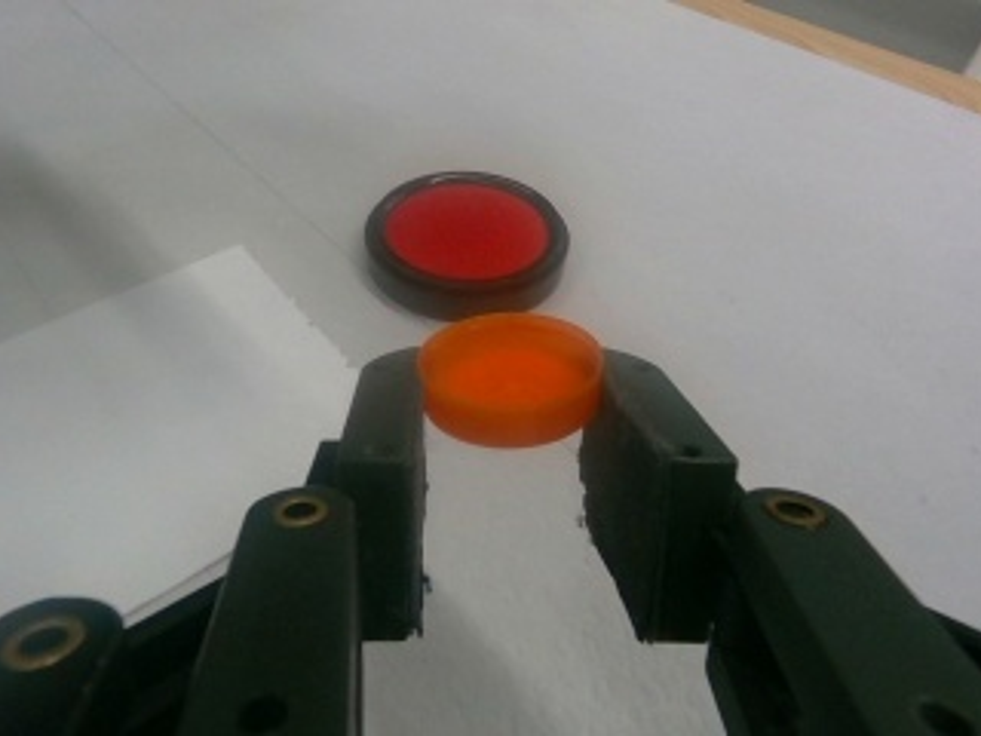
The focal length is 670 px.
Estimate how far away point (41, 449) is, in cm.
17.6
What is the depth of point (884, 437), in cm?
18.5
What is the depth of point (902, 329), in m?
0.215
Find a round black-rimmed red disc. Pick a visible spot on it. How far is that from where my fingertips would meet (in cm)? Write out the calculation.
Where the fingertips would meet: pixel (499, 406), depth: about 11.2 cm
Round black-rimmed red disc: pixel (467, 237), depth: about 22.3 cm
Ahead = object depth - fingertip depth = 22.3 - 11.2 = 11.1 cm
Right of the fingertips: about -0.2 cm
Down from the fingertips: about -5.0 cm
Straight-line distance = sqrt(ahead^2 + right^2 + down^2) = sqrt(11.1^2 + (-0.2)^2 + (-5.0)^2) = 12.2 cm
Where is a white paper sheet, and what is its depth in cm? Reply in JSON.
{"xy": [56, 467], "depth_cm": 17.2}
